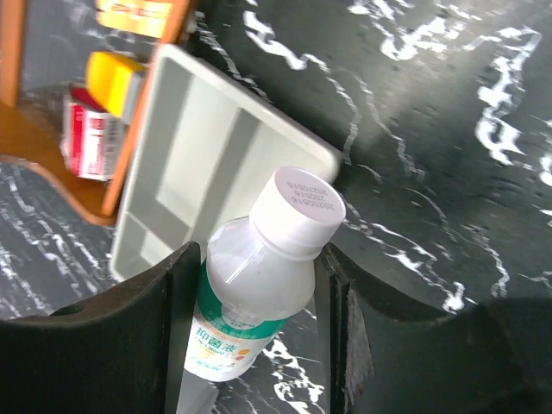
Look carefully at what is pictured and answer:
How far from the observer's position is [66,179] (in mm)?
324

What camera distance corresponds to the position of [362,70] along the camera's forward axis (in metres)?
0.199

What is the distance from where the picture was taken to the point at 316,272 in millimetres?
137

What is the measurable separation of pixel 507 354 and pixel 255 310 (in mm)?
92

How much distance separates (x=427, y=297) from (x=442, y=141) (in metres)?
0.105

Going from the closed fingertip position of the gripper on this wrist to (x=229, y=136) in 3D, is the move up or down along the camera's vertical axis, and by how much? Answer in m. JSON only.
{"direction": "up", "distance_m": 0.065}

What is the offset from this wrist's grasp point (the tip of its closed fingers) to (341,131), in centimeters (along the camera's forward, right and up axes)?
(6.8, 4.9, 6.7)

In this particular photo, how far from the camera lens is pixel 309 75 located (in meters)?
0.214

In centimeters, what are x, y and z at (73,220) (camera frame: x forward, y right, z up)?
(40.8, -24.6, -1.2)

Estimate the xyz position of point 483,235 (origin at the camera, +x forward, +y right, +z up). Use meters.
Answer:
(0.197, 0.121, -0.015)

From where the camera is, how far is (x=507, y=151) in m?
0.178

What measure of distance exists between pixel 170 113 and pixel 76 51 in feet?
0.431

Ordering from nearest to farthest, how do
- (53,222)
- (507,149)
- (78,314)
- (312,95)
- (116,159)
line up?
(78,314)
(507,149)
(312,95)
(116,159)
(53,222)

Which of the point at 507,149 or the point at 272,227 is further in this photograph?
the point at 507,149

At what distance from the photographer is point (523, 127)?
6.74 inches

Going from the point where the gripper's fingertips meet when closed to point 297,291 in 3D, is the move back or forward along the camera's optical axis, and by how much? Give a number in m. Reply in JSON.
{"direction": "back", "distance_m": 0.027}

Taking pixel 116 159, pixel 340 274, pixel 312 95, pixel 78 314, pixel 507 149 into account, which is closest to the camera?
pixel 78 314

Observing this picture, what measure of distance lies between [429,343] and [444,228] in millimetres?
178

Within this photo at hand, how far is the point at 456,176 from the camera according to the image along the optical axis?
0.194m

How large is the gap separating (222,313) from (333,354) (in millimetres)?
43

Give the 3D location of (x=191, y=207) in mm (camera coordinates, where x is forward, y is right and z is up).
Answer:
(301, -75, 2)

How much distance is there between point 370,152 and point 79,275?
0.417 metres

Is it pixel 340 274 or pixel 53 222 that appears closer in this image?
pixel 340 274

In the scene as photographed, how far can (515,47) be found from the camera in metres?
0.162

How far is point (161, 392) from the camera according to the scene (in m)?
0.095

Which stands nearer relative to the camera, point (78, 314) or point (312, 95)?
point (78, 314)

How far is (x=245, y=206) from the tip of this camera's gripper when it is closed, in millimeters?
126
